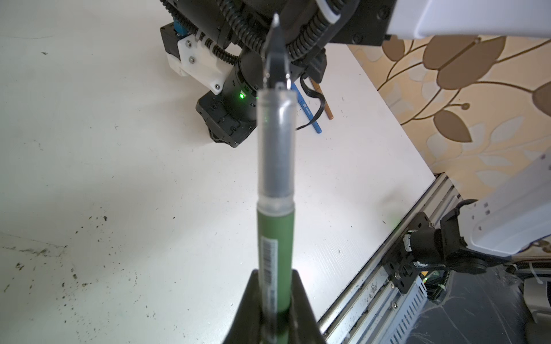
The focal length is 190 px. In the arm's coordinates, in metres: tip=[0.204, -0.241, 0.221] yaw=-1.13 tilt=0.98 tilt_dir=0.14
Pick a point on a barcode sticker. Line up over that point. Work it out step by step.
Barcode sticker: at (268, 244)
Spot straight below the gripper: (213, 275)
Gap right in the image ~ -0.019 m (as if seen from straight overhead; perspective puts the point's pixel right of the landing spot)
Gap up in the image ~ 0.012 m
Image right, in the arm's axes = (cos(yaw), sin(yaw)) = (cos(-1.13), sin(-1.13)) = (0.427, -0.904)
Image up, in the arm's axes = (-sin(yaw), cos(yaw)) = (0.904, 0.427)
Move = gap right * image right + gap up * image up = -0.019 * (0.427, -0.904) + 0.012 * (0.904, 0.427) = (0.003, 0.022) m
Goal = tip + move = (0.204, -0.241) + (0.003, 0.022) = (0.207, -0.219) m
Length of the move = sqrt(0.003**2 + 0.022**2) = 0.022 m
Lined up before the move (within 0.02 m)? 0.022 >= 0.02, so no
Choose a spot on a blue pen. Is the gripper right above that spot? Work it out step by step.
Blue pen: at (318, 132)
Spot straight below the gripper: (213, 275)
Gap right in the image ~ 0.194 m
Gap up in the image ~ 0.269 m
Image right, in the arm's axes = (cos(yaw), sin(yaw)) = (cos(-1.13), sin(-1.13)) = (0.427, -0.904)
Image up, in the arm's axes = (-sin(yaw), cos(yaw)) = (0.904, 0.427)
Move = gap right * image right + gap up * image up = 0.194 * (0.427, -0.904) + 0.269 * (0.904, 0.427) = (0.326, -0.061) m
Goal = tip + move = (0.204, -0.241) + (0.326, -0.061) = (0.530, -0.302) m
Length of the move = sqrt(0.326**2 + (-0.061)**2) = 0.332 m
Lined up (within 0.02 m)? 0.332 >= 0.02, so no
